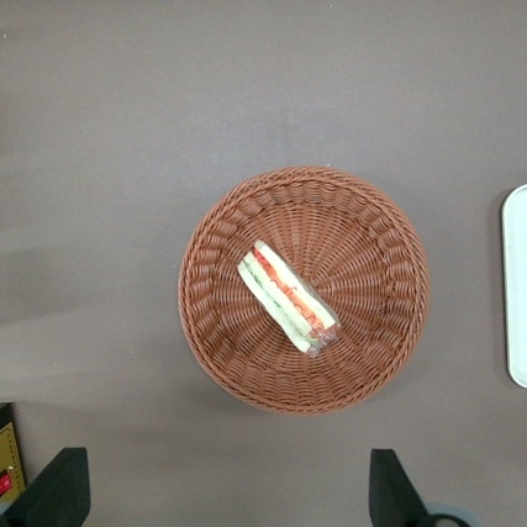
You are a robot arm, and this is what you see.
Can you estimate how wide the basket actually is? No need to be exact. 0.29m
